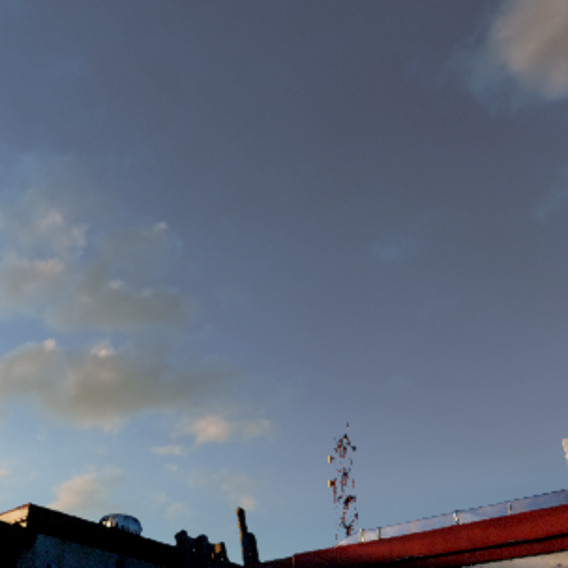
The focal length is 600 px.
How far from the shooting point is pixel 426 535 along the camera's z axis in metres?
4.07

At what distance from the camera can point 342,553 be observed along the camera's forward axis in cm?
438

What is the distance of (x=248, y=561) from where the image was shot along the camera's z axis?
8.10 meters

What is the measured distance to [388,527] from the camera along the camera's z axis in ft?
18.7

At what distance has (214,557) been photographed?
25.0 feet

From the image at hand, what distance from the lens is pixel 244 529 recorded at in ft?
27.8

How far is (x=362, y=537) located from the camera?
5.79 m
